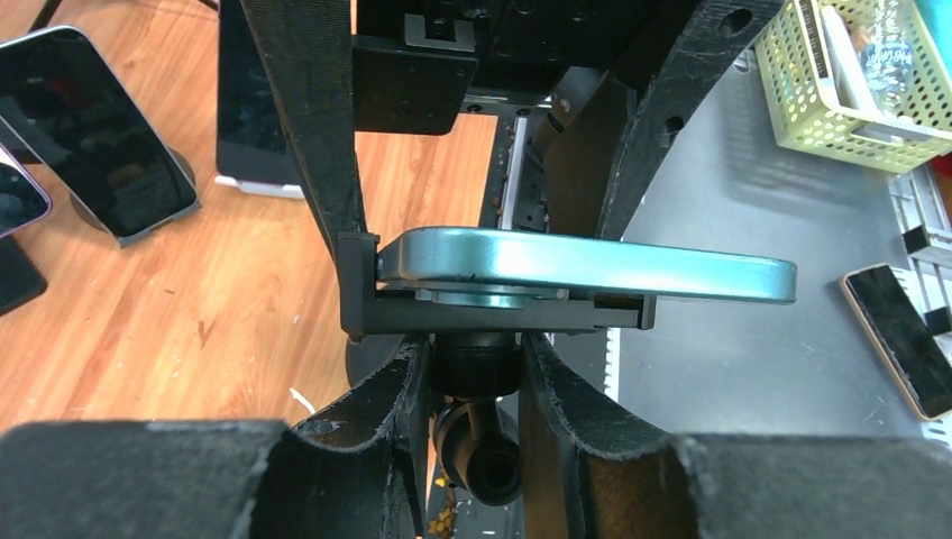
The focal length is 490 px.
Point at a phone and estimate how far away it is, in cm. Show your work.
Position in the image: (71, 112)
Opposite edges: (47, 164), (132, 102)
Apparent size = √((132 − 47)² + (164 − 102)²) = 105 px
True size ≈ 7.0 cm
Depth = focal length × true size / apparent size = 490 × 7.0 / 105 = 32.7 cm
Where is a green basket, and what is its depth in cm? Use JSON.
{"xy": [821, 128], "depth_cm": 58.8}
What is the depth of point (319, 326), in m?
0.41
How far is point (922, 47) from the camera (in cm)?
64.4
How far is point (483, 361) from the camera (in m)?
0.13
